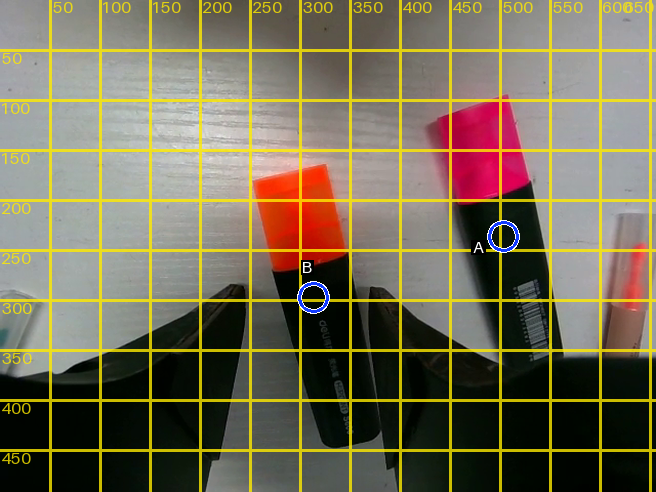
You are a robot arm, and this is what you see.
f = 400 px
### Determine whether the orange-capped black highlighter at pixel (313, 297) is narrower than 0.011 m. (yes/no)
No.

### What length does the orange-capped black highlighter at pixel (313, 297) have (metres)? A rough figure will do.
0.10

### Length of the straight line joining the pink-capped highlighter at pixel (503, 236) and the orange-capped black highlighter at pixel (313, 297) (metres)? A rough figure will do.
0.07

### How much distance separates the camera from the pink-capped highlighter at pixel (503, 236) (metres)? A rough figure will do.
0.14

